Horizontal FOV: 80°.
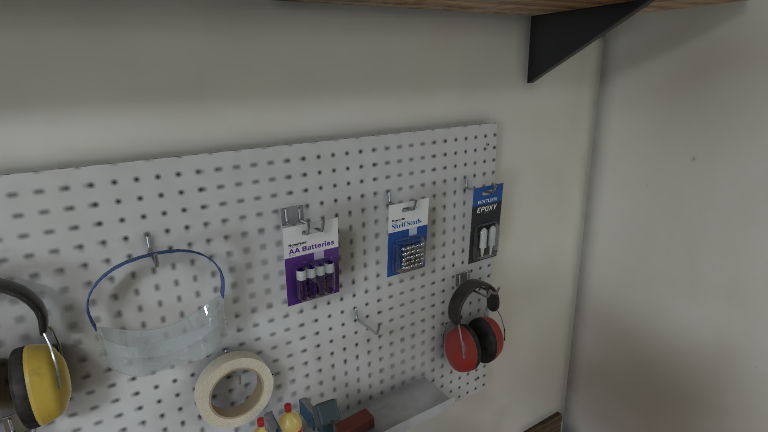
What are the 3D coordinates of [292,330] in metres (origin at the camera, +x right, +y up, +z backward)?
(-0.153, -0.191, -0.765)

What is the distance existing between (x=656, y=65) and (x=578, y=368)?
807mm

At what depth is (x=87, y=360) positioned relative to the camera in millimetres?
608

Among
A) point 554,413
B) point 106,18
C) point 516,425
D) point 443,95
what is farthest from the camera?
point 554,413

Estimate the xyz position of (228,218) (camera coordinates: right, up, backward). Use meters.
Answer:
(-0.225, -0.004, -0.663)

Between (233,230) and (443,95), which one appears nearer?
(233,230)

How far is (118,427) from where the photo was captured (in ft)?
2.133

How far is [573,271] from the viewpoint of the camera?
1.206 m

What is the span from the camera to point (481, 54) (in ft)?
2.849

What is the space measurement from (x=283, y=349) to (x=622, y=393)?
0.910 metres

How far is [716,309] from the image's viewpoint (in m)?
0.950

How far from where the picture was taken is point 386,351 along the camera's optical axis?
88.9 centimetres

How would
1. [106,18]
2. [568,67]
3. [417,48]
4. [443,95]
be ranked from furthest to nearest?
[568,67], [443,95], [417,48], [106,18]

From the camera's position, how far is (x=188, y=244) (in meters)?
0.642

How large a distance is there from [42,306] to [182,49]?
1.164 ft

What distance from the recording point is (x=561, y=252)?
1.157 meters

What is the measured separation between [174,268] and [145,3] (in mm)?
344

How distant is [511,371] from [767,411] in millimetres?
505

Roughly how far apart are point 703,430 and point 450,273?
682 mm

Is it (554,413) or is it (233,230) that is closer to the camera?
(233,230)

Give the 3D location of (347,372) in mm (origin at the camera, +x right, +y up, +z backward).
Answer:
(-68, -290, -850)

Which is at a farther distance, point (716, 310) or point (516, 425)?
point (516, 425)

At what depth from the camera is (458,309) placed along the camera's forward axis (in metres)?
0.895
